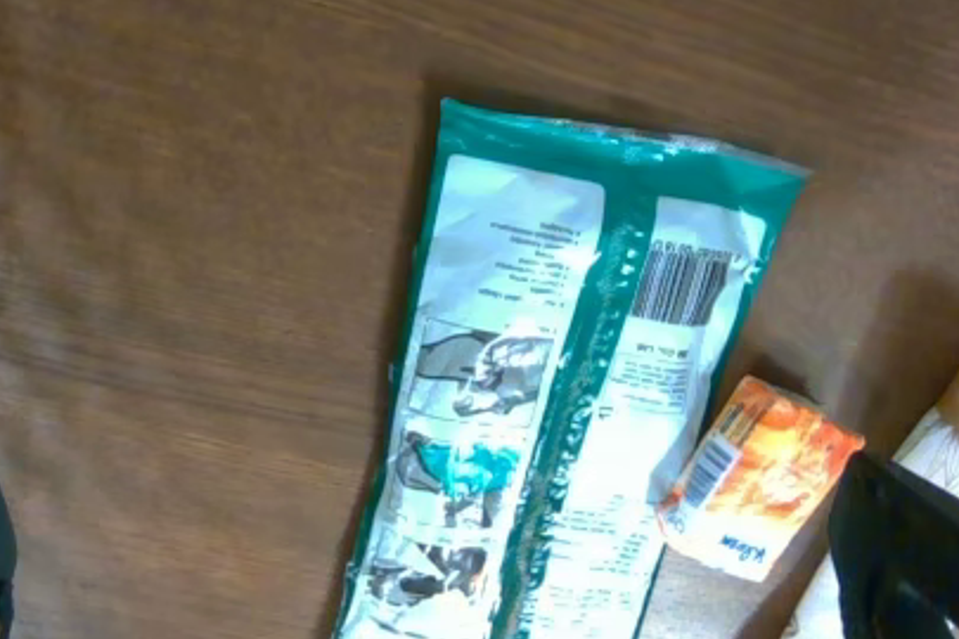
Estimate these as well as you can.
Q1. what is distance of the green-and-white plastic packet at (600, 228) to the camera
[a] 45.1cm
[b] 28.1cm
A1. [b] 28.1cm

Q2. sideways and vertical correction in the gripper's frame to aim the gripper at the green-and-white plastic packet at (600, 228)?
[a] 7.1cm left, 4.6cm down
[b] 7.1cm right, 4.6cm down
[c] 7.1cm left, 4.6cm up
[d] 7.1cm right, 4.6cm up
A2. [b] 7.1cm right, 4.6cm down

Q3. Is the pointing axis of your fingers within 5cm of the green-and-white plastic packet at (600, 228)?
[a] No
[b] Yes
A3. [a] No

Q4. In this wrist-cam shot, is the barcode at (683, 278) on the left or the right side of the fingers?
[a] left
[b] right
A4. [b] right

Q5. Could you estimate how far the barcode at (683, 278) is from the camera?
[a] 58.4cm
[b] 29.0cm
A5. [b] 29.0cm

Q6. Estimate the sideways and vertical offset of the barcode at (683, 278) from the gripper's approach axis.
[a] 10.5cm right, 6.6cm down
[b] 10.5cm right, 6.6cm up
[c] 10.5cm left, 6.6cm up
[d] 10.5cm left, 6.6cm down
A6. [a] 10.5cm right, 6.6cm down

